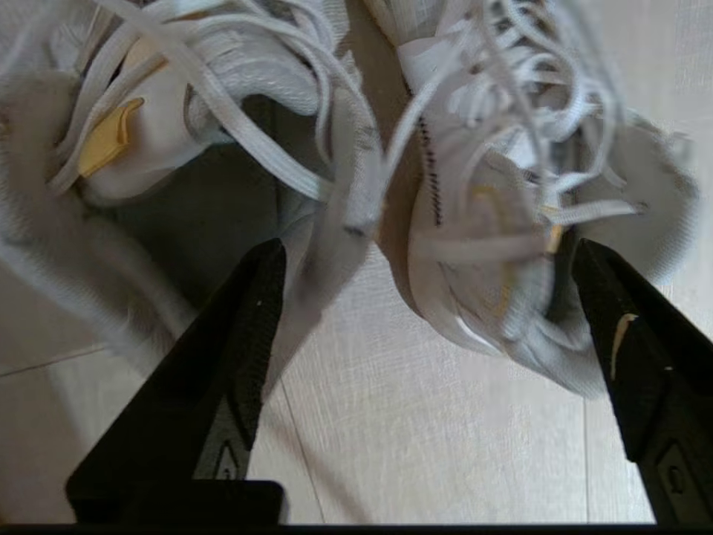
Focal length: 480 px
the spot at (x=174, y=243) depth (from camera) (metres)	0.217
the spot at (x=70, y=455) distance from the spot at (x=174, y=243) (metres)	0.125
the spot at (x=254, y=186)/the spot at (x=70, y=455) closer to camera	spot at (x=254, y=186)
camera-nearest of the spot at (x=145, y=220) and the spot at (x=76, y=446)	spot at (x=145, y=220)
